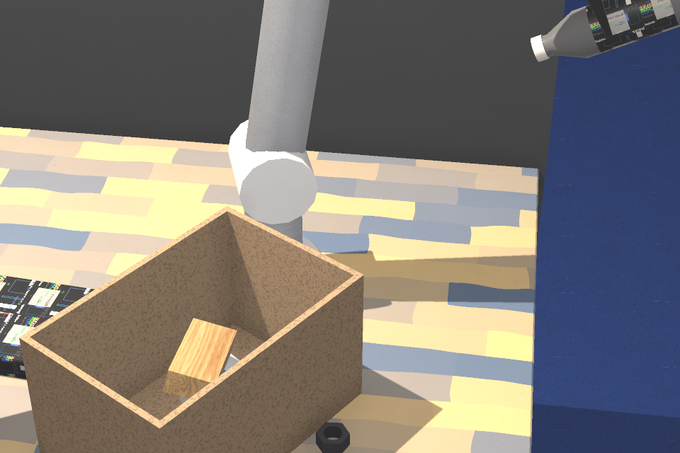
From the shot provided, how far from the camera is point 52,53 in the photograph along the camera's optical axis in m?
1.872

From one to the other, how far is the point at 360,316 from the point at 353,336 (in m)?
0.024

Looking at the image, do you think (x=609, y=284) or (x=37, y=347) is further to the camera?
(x=609, y=284)

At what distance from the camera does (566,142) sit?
3595 mm

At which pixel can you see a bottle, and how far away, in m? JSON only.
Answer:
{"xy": [622, 25], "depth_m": 1.508}

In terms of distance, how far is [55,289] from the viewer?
159.9 centimetres

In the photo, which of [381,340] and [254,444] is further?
[381,340]

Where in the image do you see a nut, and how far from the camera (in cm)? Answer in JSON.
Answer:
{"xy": [332, 432], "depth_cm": 143.0}

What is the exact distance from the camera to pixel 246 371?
128.3 centimetres

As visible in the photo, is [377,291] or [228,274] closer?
[228,274]

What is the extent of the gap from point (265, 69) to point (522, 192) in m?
0.510

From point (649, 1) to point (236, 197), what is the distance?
626 millimetres

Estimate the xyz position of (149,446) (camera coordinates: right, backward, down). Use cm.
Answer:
(-17.9, -123.3, 20.7)

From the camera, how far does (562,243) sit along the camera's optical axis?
10.548ft

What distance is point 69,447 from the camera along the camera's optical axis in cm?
134.7

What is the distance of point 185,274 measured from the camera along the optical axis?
147.0 cm

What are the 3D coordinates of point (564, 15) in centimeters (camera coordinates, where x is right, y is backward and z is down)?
(72.4, -422.3, -68.1)

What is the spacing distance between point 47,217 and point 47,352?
511mm

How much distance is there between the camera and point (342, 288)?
4.506 feet
